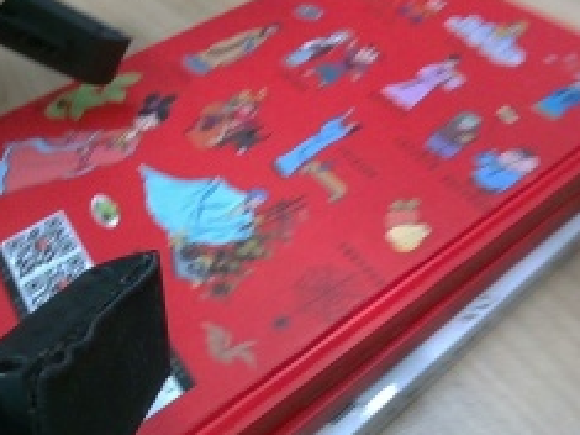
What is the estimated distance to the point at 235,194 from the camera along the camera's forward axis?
0.181 meters

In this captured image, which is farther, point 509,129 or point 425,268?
point 509,129

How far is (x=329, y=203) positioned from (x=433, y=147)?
42 millimetres

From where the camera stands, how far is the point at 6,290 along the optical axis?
6.77 inches

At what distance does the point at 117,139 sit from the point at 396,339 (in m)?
0.128

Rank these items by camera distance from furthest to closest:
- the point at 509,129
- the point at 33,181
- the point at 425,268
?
the point at 33,181, the point at 509,129, the point at 425,268

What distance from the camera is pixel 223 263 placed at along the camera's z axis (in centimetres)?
16.4

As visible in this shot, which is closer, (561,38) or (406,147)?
(406,147)

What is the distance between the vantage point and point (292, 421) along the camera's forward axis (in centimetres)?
14.1

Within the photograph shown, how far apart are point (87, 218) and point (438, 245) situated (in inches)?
4.51

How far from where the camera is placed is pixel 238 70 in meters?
0.226

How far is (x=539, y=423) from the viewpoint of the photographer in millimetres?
151

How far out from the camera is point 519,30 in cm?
21.2

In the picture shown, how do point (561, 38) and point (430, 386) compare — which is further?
point (561, 38)

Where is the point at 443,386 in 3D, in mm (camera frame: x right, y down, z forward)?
(49, 54, 164)

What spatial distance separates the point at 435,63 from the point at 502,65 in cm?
2.6

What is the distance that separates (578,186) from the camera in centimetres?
16.8

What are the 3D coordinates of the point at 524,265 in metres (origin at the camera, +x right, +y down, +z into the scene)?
(0.079, 0.016, 0.172)

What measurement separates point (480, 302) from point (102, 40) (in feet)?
0.523

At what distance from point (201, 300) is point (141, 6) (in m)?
0.242

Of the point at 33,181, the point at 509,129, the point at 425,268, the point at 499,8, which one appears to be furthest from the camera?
the point at 499,8

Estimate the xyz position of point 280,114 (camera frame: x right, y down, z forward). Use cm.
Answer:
(-0.3, -3.8, 20.3)

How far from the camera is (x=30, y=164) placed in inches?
8.20
